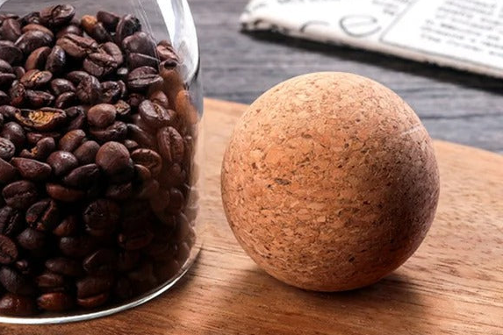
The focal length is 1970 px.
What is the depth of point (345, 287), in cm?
56.5
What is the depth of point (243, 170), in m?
0.555
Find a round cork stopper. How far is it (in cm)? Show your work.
Location: (330, 181)
Edges: (325, 74), (334, 289)
Apparent size = √((334 - 325)² + (289 - 74)²) = 215 px
Real size ≈ 6.0 cm
Distance = focal length · real size / apparent size = 1970 · 6.0 / 215 = 55.0 cm
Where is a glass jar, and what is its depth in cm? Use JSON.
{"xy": [32, 106], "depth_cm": 55.1}
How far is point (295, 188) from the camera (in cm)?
54.3
